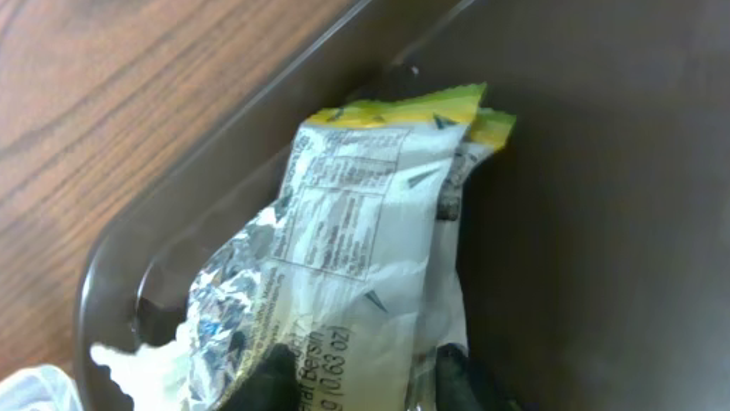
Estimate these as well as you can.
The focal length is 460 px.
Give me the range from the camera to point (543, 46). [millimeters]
Somewhere near 114mm.
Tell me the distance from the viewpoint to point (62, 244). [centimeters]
About 19.5cm from the camera.
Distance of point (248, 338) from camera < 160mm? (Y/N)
Y
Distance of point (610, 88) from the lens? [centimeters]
The depth is 10.7cm.
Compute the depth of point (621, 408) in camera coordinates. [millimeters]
About 104mm from the camera.
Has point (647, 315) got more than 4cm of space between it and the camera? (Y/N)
Y
